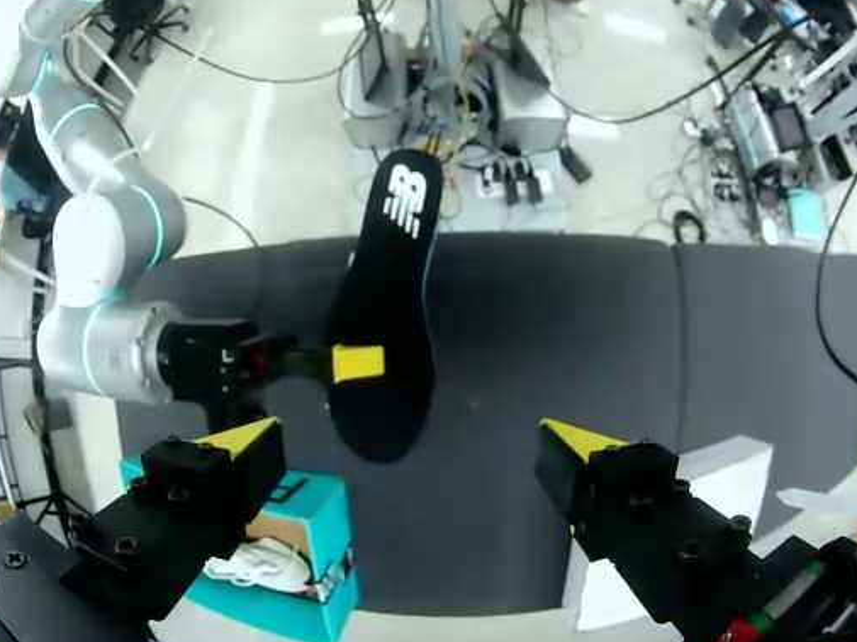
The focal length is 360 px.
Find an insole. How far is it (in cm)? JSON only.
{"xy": [387, 299], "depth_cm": 27.8}
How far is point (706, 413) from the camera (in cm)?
45.7
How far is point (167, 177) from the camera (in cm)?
160.5
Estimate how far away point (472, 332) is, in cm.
53.6
